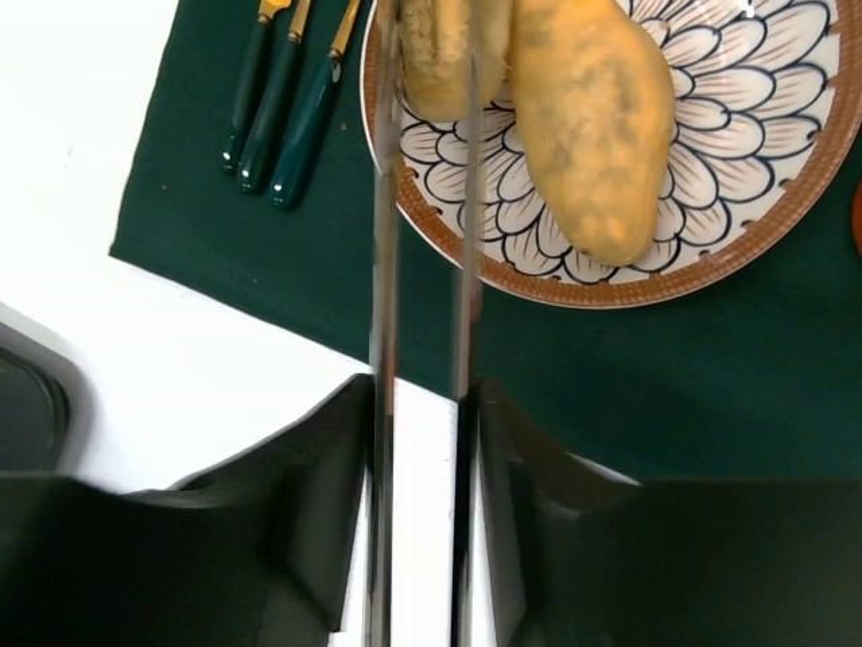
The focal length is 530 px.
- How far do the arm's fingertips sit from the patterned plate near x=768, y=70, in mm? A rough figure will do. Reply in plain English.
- The patterned plate is 205 millimetres away.
